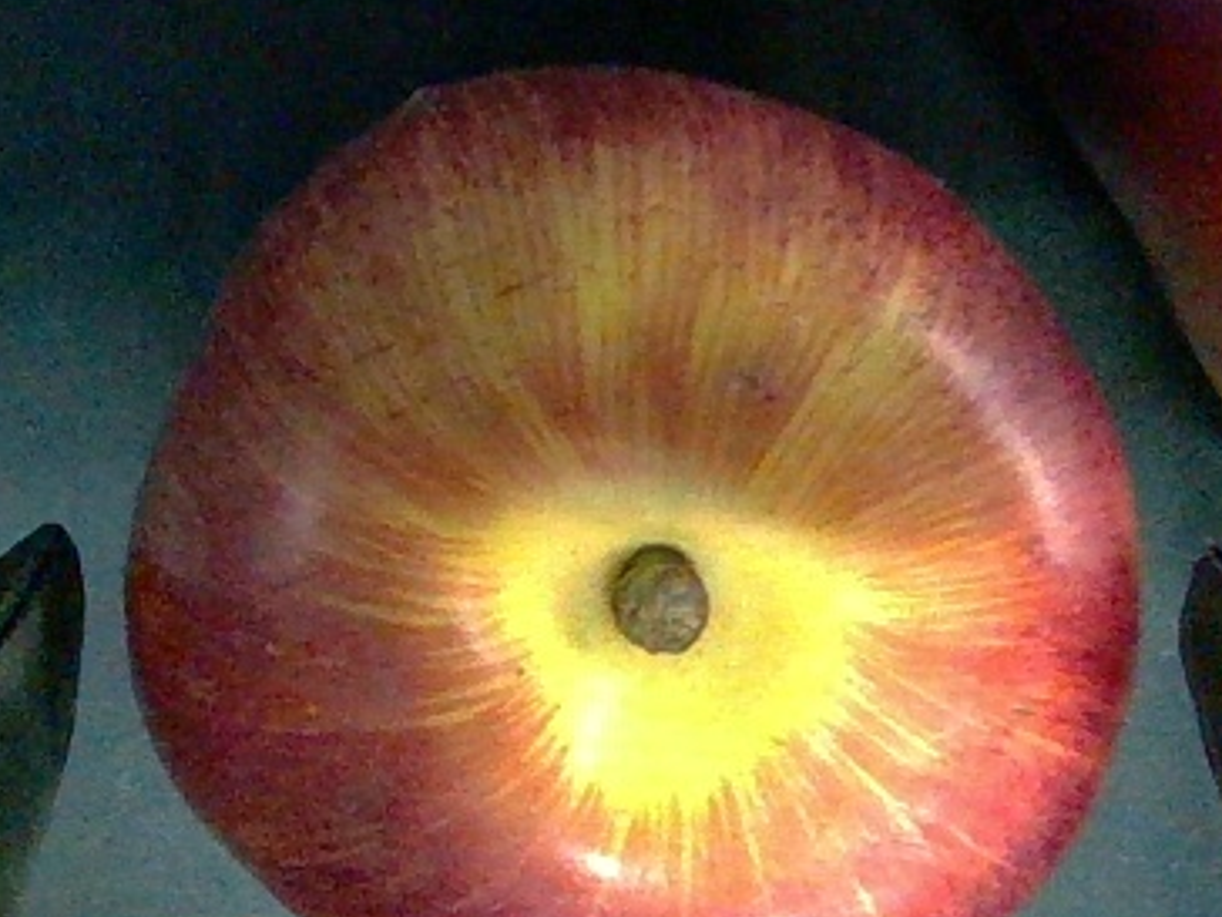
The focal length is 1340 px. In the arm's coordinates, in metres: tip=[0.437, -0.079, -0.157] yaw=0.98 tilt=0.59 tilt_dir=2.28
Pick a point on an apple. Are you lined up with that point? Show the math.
Apple: pixel (636, 572)
Going straight down, the gripper lands at: (625, 584)
Gap right in the picture ≈ -0.004 m
Gap up in the picture ≈ 0.004 m
Picture right, in the arm's axes = (cos(yaw), sin(yaw)) = (cos(0.98), sin(0.98)) = (0.557, 0.830)
Picture up, in the arm's axes = (-sin(yaw), cos(yaw)) = (-0.830, 0.557)
Move = gap right · picture right + gap up · picture up = -0.004 · (0.557, 0.830) + 0.004 · (-0.830, 0.557) = (-0.006, -0.001) m
Target = tip + move = (0.437, -0.079) + (-0.006, -0.001) = (0.431, -0.080) m
Length of the move = √((-0.006)² + (-0.001)²) = 0.006 m
Lined up (within 0.02 m)? 0.006 < 0.02, so yes
